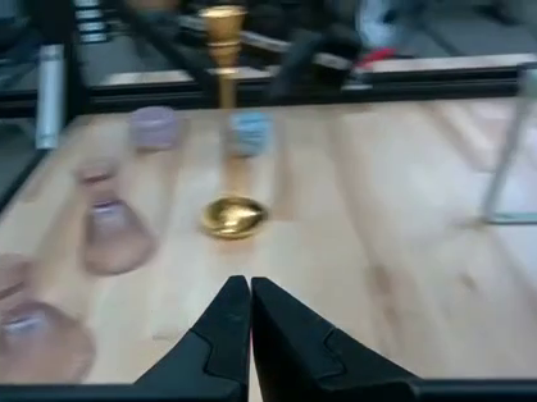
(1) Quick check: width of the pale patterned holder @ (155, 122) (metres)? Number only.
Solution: 0.063
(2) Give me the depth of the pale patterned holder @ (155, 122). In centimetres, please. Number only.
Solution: 52.0
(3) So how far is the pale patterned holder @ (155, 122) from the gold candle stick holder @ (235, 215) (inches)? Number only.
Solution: 7.5
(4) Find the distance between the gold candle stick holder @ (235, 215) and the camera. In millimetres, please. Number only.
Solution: 408
